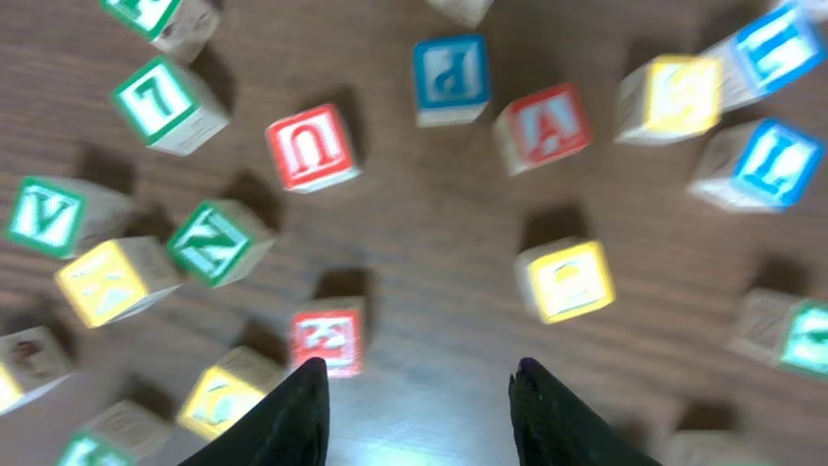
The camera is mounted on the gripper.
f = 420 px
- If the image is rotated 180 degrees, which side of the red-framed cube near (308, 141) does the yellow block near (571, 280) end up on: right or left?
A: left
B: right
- A
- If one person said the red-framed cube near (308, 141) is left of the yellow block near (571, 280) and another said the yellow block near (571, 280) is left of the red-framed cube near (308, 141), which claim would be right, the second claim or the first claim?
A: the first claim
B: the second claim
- A
